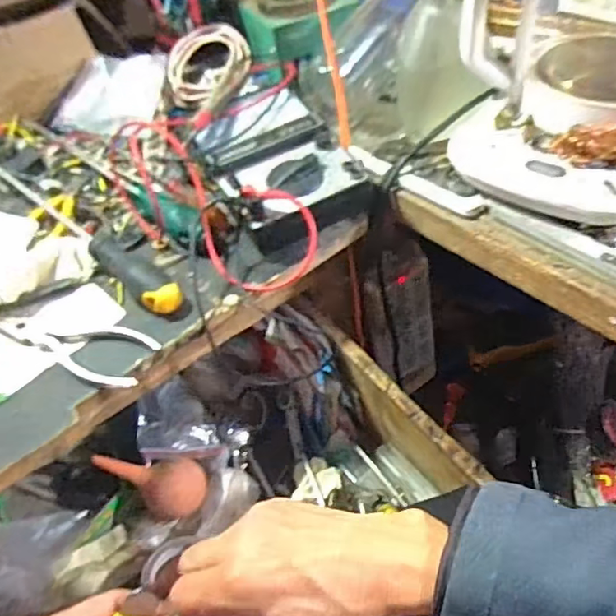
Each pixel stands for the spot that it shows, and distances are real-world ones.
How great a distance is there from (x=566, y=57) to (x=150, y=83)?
38.8cm

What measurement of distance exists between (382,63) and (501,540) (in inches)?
18.62

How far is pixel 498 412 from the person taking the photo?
73.3cm

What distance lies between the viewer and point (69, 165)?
0.605 m

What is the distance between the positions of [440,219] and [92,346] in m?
0.290

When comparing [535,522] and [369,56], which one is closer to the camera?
[535,522]

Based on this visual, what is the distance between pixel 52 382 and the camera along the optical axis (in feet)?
1.430

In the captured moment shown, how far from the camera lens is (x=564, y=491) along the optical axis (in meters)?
0.671

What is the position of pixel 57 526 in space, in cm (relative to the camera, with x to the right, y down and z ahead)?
(-20.6, 18.6, 51.4)

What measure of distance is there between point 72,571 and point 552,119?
0.533 meters

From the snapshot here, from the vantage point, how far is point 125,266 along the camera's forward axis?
0.473m

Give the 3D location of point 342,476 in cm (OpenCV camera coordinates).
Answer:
(3.4, 15.3, 51.7)

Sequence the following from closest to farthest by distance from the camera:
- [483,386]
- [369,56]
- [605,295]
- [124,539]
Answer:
1. [605,295]
2. [124,539]
3. [369,56]
4. [483,386]

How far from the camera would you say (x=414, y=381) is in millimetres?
734

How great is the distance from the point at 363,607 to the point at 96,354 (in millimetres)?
269

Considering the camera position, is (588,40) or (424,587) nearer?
(424,587)

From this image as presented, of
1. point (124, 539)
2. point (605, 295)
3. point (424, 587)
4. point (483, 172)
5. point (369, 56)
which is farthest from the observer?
point (369, 56)

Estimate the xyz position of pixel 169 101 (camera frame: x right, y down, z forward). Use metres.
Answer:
(-0.133, -0.206, 0.616)

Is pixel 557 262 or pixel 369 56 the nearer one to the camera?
pixel 557 262

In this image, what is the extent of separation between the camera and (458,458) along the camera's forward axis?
42.5cm

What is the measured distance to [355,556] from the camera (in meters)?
0.317

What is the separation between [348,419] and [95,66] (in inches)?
17.53

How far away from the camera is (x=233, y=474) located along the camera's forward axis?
0.523 meters
